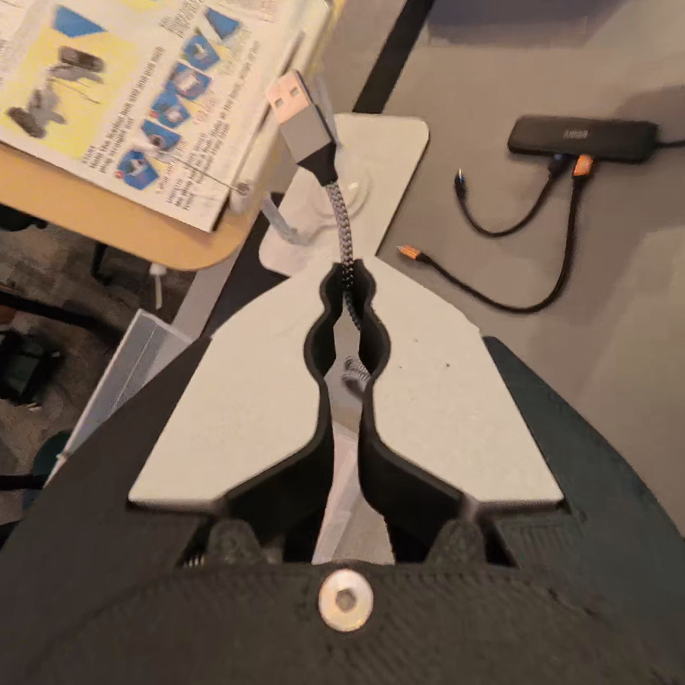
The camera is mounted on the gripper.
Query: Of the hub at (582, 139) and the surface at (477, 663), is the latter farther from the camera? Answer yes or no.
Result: no
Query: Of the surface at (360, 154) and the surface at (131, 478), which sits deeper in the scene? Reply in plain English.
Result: I think the surface at (360, 154).
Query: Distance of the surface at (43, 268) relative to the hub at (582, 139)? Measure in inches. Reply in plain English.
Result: Somewhere around 106.8 inches.
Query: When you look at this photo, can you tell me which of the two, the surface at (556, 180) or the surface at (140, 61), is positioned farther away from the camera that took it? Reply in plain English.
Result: The surface at (556, 180) is the more distant one.
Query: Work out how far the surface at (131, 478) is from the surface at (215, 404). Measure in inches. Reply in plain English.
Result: About 0.7 inches apart.
